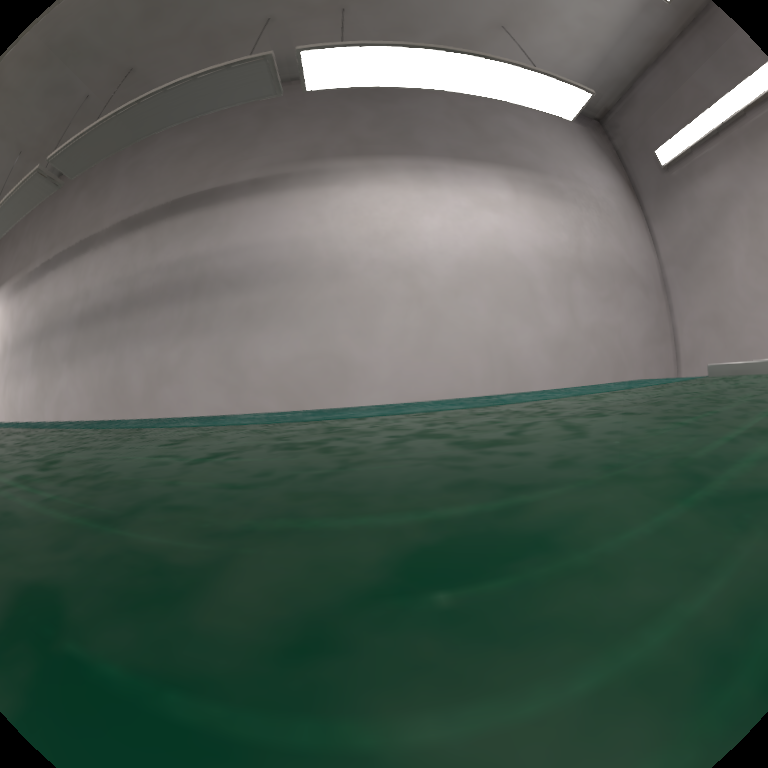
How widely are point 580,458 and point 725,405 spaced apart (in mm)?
230

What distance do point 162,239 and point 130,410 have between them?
0.87 m

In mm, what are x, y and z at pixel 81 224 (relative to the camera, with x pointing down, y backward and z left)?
(-1056, -1084, 2002)

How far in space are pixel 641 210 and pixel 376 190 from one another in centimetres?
186.6

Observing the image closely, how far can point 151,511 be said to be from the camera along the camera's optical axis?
0.291 ft

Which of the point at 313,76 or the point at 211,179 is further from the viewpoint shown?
the point at 211,179

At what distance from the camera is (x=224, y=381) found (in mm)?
1147

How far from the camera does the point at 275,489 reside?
127 millimetres

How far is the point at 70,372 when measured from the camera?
3.529ft

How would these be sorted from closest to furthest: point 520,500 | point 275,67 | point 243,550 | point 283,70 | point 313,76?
point 243,550
point 520,500
point 275,67
point 313,76
point 283,70

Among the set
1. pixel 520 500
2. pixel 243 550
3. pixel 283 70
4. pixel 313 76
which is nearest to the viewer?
pixel 243 550

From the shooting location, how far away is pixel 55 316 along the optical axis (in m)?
1.07

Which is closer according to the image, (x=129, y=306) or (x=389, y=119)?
(x=129, y=306)

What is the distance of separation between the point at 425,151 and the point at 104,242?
1888 mm

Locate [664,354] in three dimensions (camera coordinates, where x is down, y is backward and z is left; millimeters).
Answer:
(-182, -1304, -1728)

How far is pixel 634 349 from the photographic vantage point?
128.2 centimetres

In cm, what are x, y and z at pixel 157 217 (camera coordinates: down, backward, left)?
(-88.7, -113.1, 120.7)

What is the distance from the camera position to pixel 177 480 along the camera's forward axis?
5.30 inches

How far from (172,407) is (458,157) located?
1.85m

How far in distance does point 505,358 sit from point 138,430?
1.27 metres

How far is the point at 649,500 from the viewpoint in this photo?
6.5 centimetres

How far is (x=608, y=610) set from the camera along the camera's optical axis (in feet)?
0.11

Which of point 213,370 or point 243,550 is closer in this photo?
point 243,550
